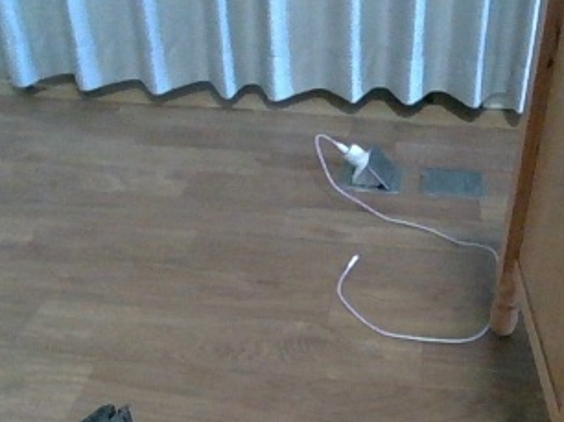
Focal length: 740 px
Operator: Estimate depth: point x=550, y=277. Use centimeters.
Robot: 71 cm
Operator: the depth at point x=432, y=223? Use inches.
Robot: 50 in
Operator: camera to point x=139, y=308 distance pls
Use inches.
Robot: 41 in
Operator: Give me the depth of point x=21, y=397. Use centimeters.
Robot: 90 cm
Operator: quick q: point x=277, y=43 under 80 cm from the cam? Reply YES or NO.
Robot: NO
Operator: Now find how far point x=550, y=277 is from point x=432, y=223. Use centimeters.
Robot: 55 cm
